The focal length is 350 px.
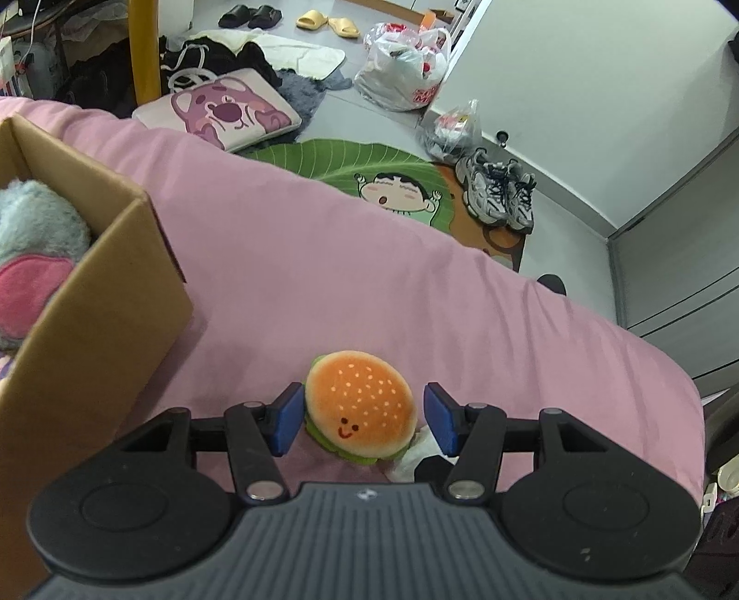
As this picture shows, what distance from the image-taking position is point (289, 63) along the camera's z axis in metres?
0.979

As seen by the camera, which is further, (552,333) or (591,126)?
(591,126)

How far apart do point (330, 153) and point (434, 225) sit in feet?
1.106

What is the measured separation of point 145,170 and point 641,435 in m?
0.449

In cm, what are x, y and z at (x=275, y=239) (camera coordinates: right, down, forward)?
(-5.4, -4.1, 19.9)

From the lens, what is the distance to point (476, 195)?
0.886 metres

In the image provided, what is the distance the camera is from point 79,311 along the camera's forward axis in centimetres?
7.5

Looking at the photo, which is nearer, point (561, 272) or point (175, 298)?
point (175, 298)

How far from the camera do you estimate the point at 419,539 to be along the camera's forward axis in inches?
1.85

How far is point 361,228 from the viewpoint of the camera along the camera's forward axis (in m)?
0.219

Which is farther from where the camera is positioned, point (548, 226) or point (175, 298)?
point (548, 226)

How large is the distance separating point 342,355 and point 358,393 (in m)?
0.021

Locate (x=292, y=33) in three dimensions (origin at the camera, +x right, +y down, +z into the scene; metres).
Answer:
(-0.324, -1.208, 1.123)

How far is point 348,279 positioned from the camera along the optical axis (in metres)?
0.202

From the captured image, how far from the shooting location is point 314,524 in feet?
0.165

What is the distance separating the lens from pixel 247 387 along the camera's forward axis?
0.164m

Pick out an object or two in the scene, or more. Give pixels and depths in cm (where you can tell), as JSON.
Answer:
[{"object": "cardboard box", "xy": [99, 296], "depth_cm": 8.2}, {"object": "burger plush", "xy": [359, 405], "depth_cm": 15.1}, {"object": "grey fluffy plush", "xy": [37, 240]}, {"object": "pink bedsheet", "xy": [370, 259], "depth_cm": 21.2}]

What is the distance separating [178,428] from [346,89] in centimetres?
122.2
